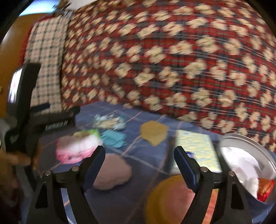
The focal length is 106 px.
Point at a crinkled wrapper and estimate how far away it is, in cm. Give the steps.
Pixel: (108, 122)
Edges: (93, 119), (125, 123)
Apparent size = √((125 - 93)² + (123 - 119)²) = 32 px
Physical size ≈ 9.6 cm
Depth = focal length · physical size / apparent size = 106 · 9.6 / 32 = 31.8 cm
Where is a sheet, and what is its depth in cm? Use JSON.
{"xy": [138, 158], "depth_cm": 22.4}
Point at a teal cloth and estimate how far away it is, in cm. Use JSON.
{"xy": [113, 138], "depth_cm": 25.7}
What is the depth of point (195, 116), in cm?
38.6
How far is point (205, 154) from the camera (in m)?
0.168
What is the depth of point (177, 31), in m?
0.276
